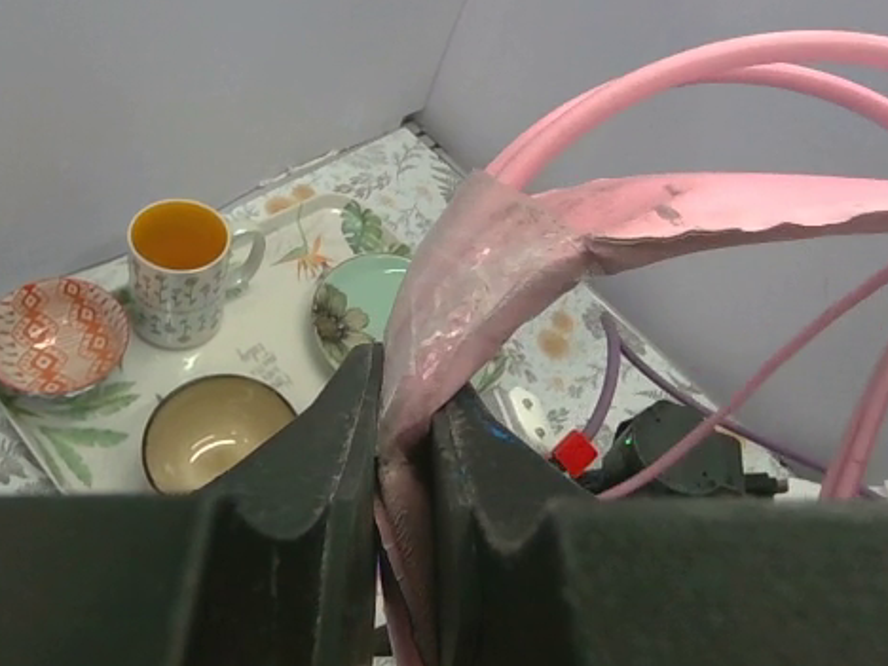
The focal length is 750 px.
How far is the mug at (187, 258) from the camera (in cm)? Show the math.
Physical span ≈ 13.8 cm
Opposite edges: (146, 339), (213, 209)
Apparent span = sqrt((213 - 146)^2 + (339 - 209)^2) = 146 px
Distance from the camera = focal length * physical span / apparent span = 750 * 13.8 / 146 = 70.9 cm
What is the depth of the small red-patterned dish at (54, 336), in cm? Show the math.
Physical span ≈ 10.5 cm
Opposite edges: (53, 279), (53, 397)
Apparent span = 397 - 279 = 118 px
Distance from the camera = focal length * physical span / apparent span = 750 * 10.5 / 118 = 66.7 cm
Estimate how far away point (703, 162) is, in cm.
82.5
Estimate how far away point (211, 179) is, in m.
0.827
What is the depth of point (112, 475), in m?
0.628
